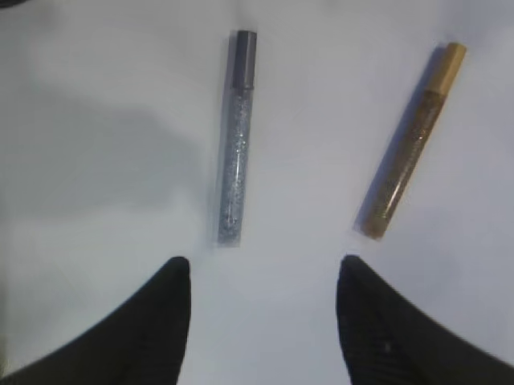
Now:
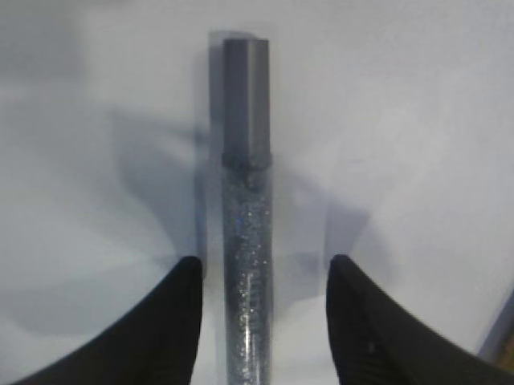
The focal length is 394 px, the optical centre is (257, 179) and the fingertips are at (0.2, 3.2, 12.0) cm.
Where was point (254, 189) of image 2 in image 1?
[245, 98]
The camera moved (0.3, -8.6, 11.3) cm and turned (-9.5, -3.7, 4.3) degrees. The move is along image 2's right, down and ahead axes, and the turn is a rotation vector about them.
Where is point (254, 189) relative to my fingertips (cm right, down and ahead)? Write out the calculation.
Match in image 1: (245, 98)
Lens distortion: small
Corrected for the turn = (245, 98) rotated by (9.5, 3.7, -4.3) degrees = (262, 27)
Shift in y = 27 - 189 = -162 px
Pixels from centre = 27 - 179 = -152 px
Depth = (focal length × move down - pixels from centre × move ahead) / shift = (394 × (-8.6) - (-152) × 11.3) / (-162) = (-3388.4 - (-1717.6)) / (-162) = -1670.8 / (-162) = 10.3 cm
Right of the camera = (x - centre x) × depth / focal length = (254 - 257) × 10.3 / 394 = -0.1 cm
Down from the camera = (y - centre y) × depth / focal length = (189 - 179) × 10.3 / 394 = 0.3 cm
From the fingertips = (right, down, depth) - fingertips = (-0.1, 0.3, 10.3) - (0.2, 3.2, 12.0) = (-0.3, -2.9, -1.7) cm
Between the fingers? no
